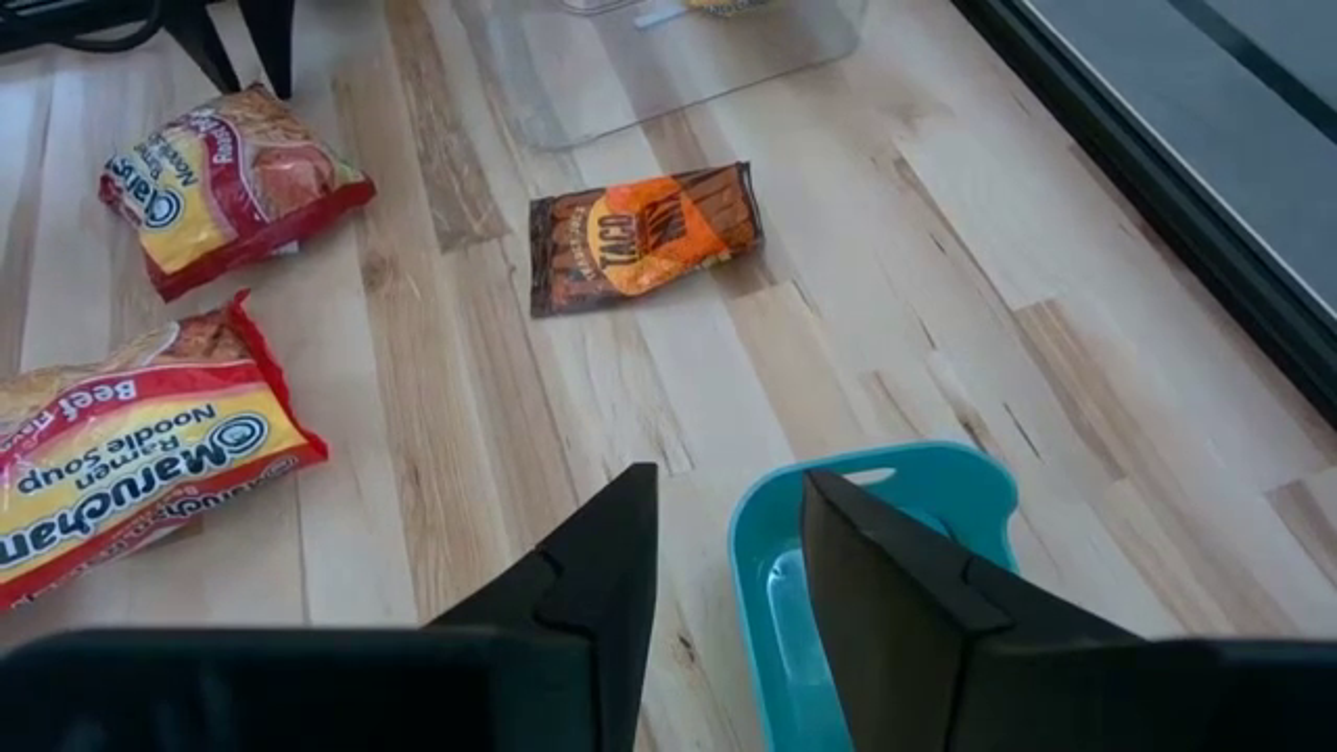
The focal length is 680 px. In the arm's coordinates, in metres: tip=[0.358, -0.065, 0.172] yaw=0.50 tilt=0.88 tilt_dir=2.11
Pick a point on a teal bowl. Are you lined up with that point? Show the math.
Teal bowl: pixel (790, 644)
Spot straight below the gripper: (719, 653)
Error right in the image ≈ 0.028 m
Error up in the image ≈ 0.003 m
Image right, in the arm's axes = (cos(yaw), sin(yaw)) = (cos(0.50), sin(0.50)) = (0.878, 0.479)
Image up, in the arm's axes = (-sin(yaw), cos(yaw)) = (-0.479, 0.878)
Move = error right * image right + error up * image up = 0.028 * (0.878, 0.479) + 0.003 * (-0.479, 0.878) = (0.023, 0.016) m
New position = tip + move = (0.358, -0.065) + (0.023, 0.016) = (0.381, -0.049) m
Length of the move = sqrt(0.023^2 + 0.016^2) = 0.028 m
Lined up (within 0.02 m)? 0.028 >= 0.02, so no
